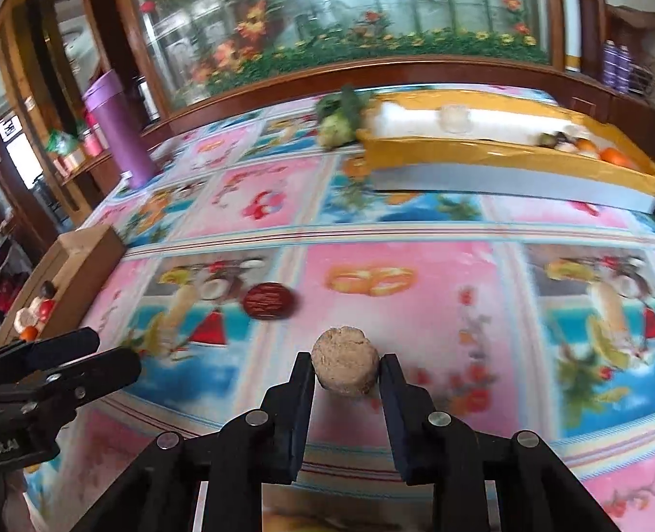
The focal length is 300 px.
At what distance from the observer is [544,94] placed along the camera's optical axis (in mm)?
324

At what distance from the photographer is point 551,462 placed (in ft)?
0.144

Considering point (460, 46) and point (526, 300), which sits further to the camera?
point (460, 46)

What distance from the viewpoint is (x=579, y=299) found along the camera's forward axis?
0.128 meters

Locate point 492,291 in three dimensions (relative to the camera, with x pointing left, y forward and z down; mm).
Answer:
(-93, 150, 13)

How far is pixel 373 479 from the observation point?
100mm

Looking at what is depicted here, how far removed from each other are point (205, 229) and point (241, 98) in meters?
1.124

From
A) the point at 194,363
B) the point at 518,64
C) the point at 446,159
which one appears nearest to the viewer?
the point at 194,363

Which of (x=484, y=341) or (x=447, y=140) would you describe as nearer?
(x=484, y=341)

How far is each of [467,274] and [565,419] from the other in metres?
0.101

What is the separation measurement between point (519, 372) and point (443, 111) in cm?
29.5

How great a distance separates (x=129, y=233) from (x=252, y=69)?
3.616 ft

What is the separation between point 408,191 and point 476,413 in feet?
0.578

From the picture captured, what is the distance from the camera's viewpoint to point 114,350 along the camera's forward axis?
109 mm

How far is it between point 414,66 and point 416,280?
43.31 inches

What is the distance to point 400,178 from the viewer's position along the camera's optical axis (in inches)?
8.67

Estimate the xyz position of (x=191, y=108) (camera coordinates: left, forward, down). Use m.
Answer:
(0.648, 1.164, -0.754)

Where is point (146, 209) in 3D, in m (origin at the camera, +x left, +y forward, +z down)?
(0.249, 0.349, -0.081)

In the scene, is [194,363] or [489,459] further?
[194,363]

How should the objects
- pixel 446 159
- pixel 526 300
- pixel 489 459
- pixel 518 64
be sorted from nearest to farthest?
1. pixel 489 459
2. pixel 526 300
3. pixel 446 159
4. pixel 518 64

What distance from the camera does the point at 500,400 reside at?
0.109 metres

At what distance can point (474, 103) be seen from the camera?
297mm

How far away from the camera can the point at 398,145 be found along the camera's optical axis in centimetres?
19.6
